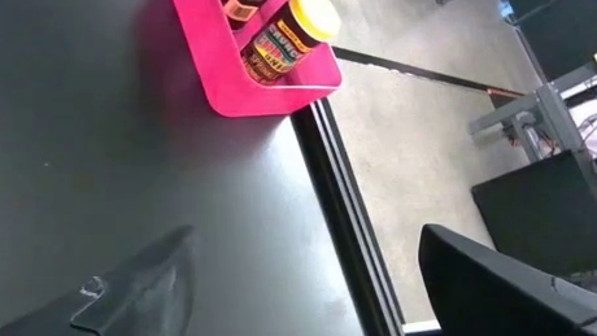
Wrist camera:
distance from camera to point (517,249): 2369 millimeters
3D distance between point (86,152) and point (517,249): 2521 millimeters
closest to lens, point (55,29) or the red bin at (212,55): point (55,29)
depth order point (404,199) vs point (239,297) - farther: point (404,199)
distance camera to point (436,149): 2484 millimeters
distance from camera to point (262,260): 359 millimeters
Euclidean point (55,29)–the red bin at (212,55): 124 millimeters
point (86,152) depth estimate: 296 millimeters
